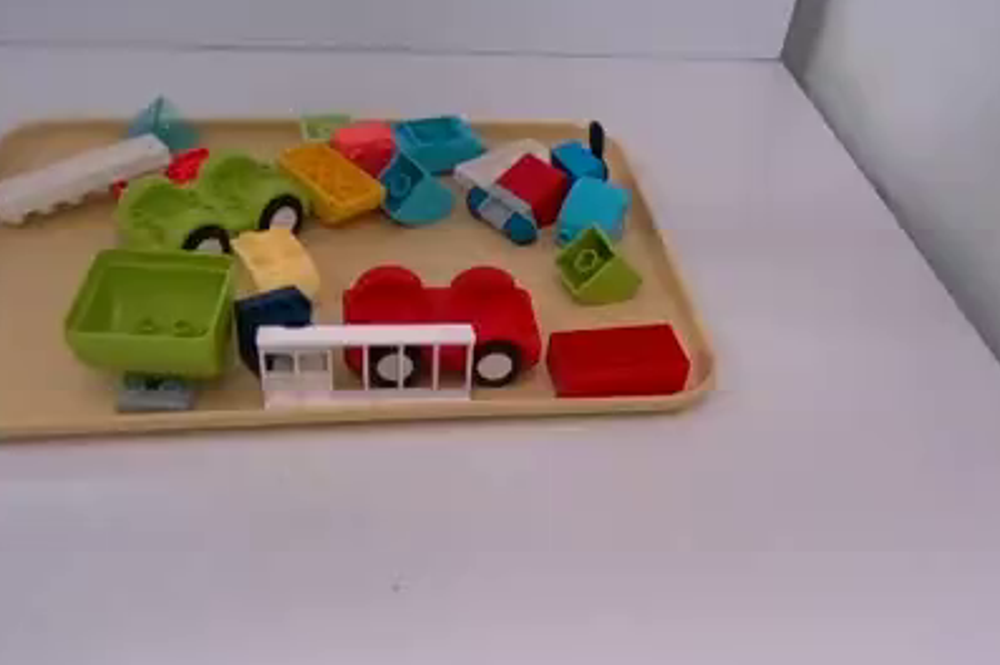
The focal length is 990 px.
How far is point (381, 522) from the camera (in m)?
0.43
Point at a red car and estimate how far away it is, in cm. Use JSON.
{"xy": [484, 301], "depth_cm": 49.1}
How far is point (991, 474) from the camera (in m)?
0.49
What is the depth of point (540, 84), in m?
0.72
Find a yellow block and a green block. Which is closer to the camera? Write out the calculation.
Yellow block: at (270, 255), depth ≈ 50.8 cm
Green block: at (154, 313), depth ≈ 46.1 cm
Depths: 46.1 < 50.8
Closer: green block
